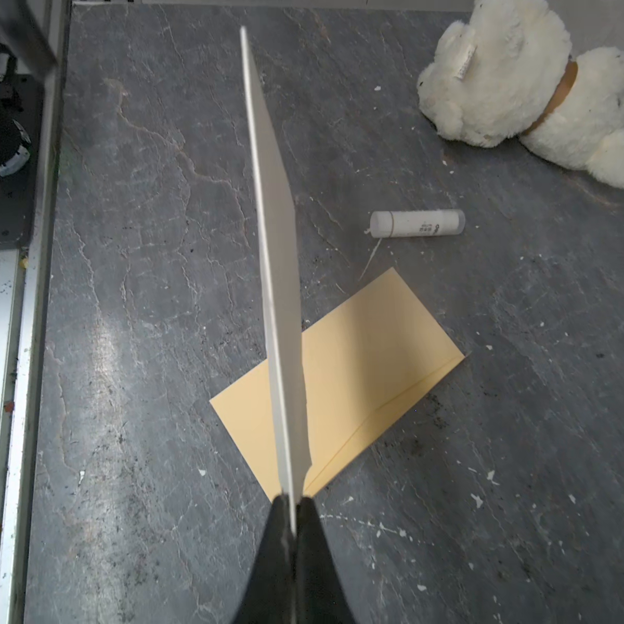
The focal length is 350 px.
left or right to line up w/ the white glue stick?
Right
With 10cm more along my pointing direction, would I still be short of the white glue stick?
Yes
